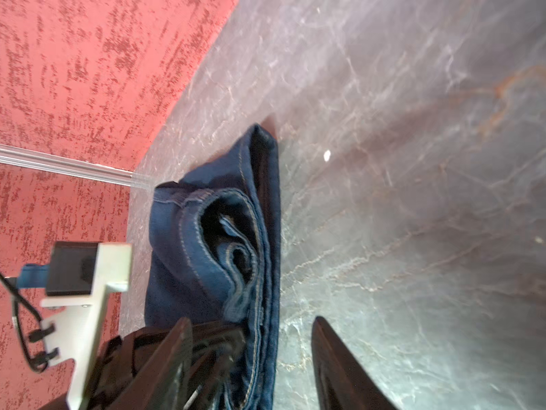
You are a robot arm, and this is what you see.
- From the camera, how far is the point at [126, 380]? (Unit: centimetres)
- 12.9cm
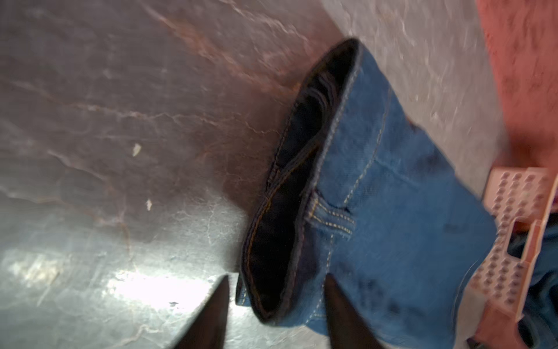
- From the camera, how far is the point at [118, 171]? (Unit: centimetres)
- 10.2cm
